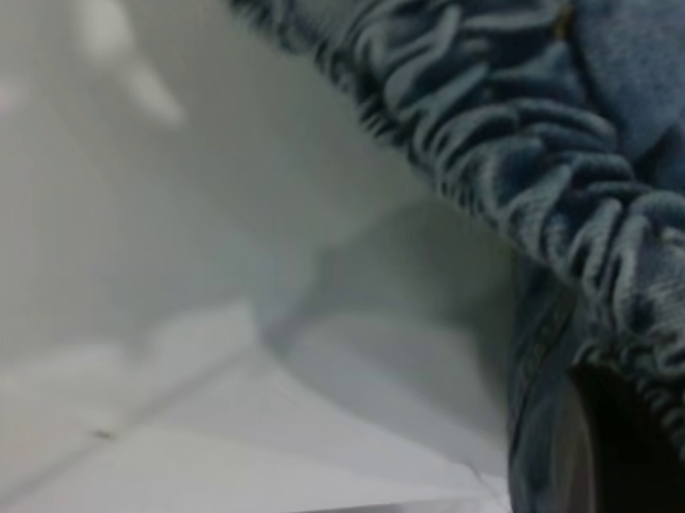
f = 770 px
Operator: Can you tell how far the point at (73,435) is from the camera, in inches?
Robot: 9.4 inches
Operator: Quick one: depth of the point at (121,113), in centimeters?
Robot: 21.5 centimeters
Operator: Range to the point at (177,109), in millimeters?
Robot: 221 millimeters
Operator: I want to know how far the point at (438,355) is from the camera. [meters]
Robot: 0.286 meters
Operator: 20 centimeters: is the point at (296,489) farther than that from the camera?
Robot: yes
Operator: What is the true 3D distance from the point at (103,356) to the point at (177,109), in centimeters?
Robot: 7.8 centimeters
